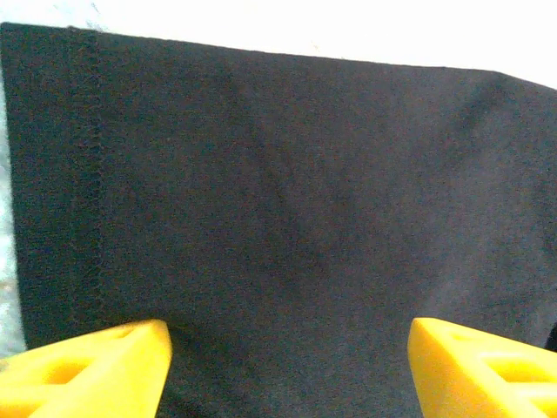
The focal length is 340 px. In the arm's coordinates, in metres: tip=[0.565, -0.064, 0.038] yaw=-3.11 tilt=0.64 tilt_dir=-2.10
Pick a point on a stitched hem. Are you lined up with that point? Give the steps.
Stitched hem: at (88, 157)
Where the gripper would land if it went straight down: (267, 323)
Gap right in the picture ≈ -0.052 m
Gap up in the picture ≈ 0.049 m
Picture right, in the arm's axes = (cos(yaw), sin(yaw)) = (cos(-3.11), sin(-3.11)) = (-1.000, -0.032)
Picture up, in the arm's axes = (-sin(yaw), cos(yaw)) = (0.032, -1.000)
Move = gap right * picture right + gap up * picture up = -0.052 * (-1.000, -0.032) + 0.049 * (0.032, -1.000) = (0.054, -0.047) m
New position = tip + move = (0.565, -0.064) + (0.054, -0.047) = (0.619, -0.111) m
Length of the move = sqrt(0.054^2 + (-0.047)^2) = 0.072 m
Lined up (within 0.02 m)? 0.072 >= 0.02, so no
